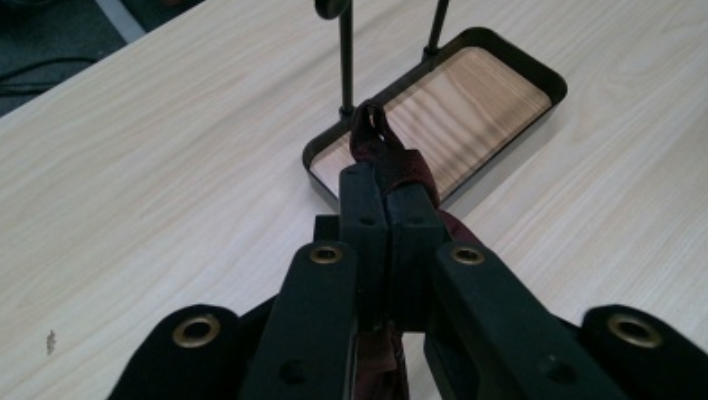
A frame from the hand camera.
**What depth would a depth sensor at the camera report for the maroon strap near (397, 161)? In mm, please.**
123 mm

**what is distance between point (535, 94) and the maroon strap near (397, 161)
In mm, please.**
254 mm

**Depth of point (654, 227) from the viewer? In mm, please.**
283 mm

